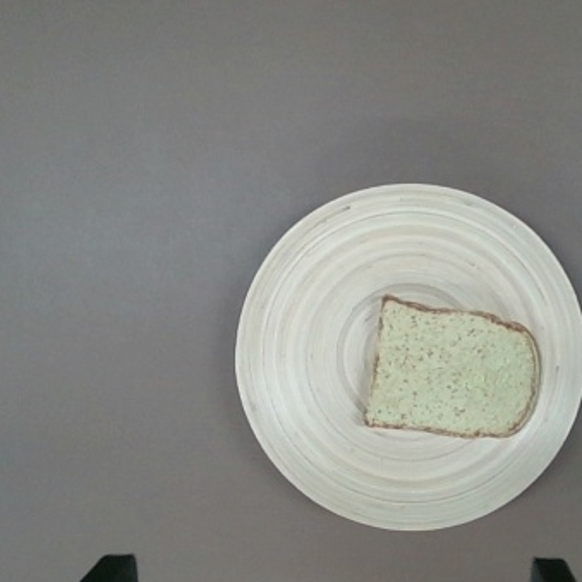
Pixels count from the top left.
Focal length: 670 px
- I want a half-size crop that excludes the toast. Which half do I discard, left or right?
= right
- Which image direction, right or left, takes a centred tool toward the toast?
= right
